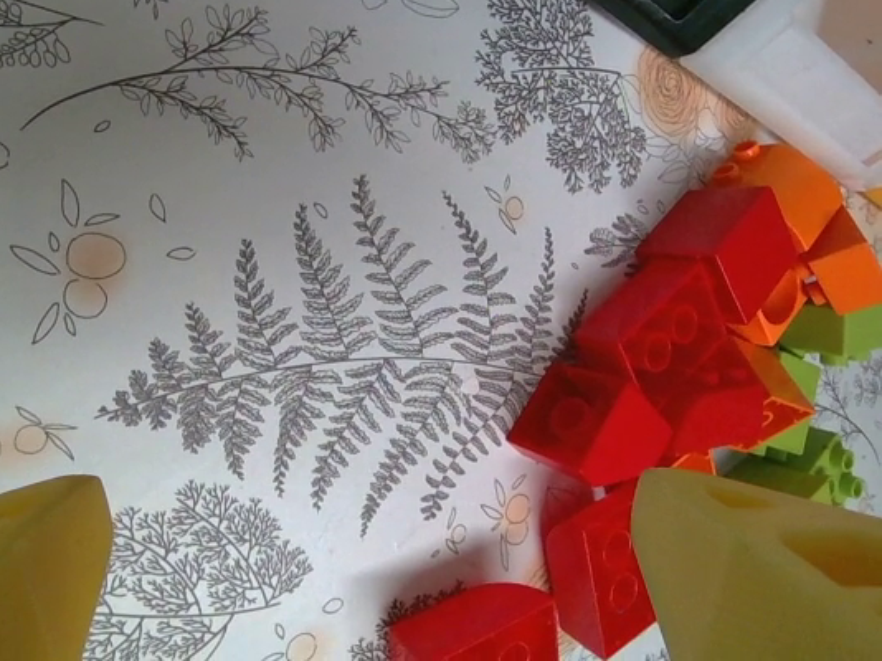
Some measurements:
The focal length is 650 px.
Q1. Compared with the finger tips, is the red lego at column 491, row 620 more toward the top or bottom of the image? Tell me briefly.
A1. The red lego at column 491, row 620 is nearer the bottom of the image than the finger tips.

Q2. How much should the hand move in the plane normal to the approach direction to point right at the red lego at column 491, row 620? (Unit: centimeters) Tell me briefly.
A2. 3.6 centimeters to the right and 10.0 centimeters down, roughly.

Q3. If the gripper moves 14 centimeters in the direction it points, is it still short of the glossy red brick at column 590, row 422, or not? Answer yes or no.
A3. no

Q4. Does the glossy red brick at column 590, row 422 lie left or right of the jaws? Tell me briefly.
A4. Right, as far as I can tell.

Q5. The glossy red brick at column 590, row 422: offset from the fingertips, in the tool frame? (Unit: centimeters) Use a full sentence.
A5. Move the gripper 6.7 centimeters to the right, 5.4 centimeters down and 8.3 centimeters forward.

